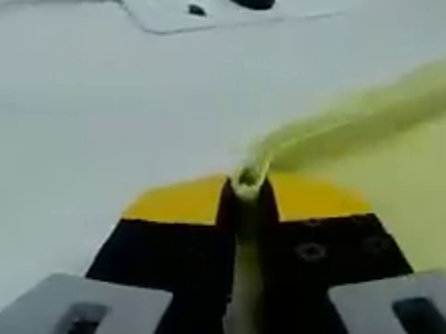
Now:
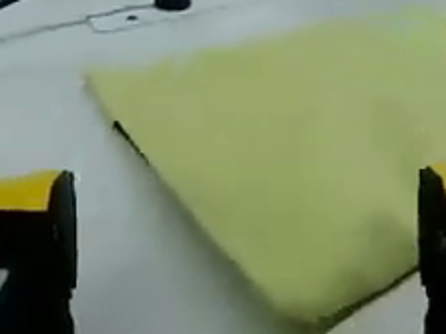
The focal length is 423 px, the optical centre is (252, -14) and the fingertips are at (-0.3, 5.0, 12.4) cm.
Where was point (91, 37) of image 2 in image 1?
[140, 37]
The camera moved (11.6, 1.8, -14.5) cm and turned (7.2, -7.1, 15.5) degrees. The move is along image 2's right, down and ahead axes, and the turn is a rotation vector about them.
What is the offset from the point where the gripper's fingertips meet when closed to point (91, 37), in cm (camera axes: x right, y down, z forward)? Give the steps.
Same point in image 1: (140, 37)
Lens distortion: large, but it has little effect on this depth
With the camera's turn undone = (140, 37) rotated by (-7.2, 7.1, -15.5) degrees = (217, 111)
Shift in x = 217 - 91 = 126 px
Pixels from centre = 217 - 252 = -35 px
Depth = (focal length * move right - pixels from centre * move ahead) / shift = (423 * 11.6 - (-35) * (-14.5)) / 126 = (4906.8 - 507.5) / 126 = 4399.3 / 126 = 34.9 cm
Right of the camera ~ -14.1 cm
Down from the camera ~ 4.4 cm
From the fingertips = (right, down, depth) - fingertips = (-14.1, 4.4, 34.9) - (-0.3, 5.0, 12.4) = (-13.8, -0.6, 22.5) cm
Between the fingers? no
